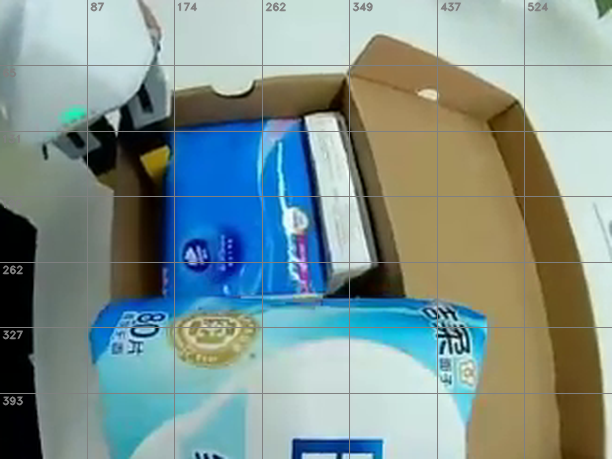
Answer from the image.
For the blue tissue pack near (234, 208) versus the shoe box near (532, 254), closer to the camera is the blue tissue pack.
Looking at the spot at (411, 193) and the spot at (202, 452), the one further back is the spot at (411, 193).
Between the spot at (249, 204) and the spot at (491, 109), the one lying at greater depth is the spot at (491, 109).
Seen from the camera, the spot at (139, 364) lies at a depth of 6.6 cm.
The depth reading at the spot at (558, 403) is 23.4 cm.
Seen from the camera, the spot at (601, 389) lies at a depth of 20.7 cm.
